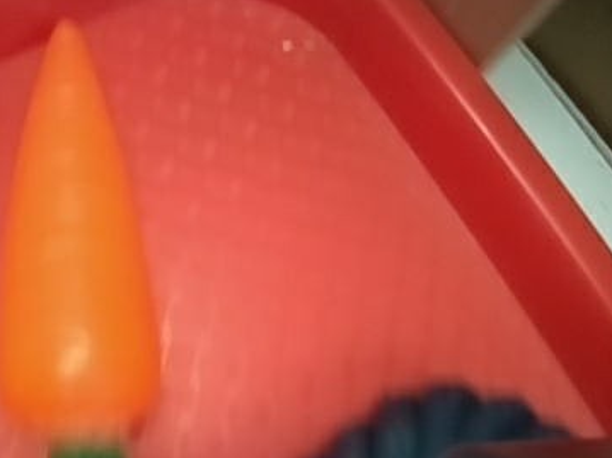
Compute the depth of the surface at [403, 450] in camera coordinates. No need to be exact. 11 cm
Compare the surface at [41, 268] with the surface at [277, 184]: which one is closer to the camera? the surface at [41, 268]
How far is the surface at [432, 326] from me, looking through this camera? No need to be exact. 14 cm
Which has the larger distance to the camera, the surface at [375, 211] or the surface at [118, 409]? the surface at [375, 211]
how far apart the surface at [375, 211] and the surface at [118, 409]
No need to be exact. 8 cm
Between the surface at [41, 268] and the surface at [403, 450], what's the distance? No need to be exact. 8 cm
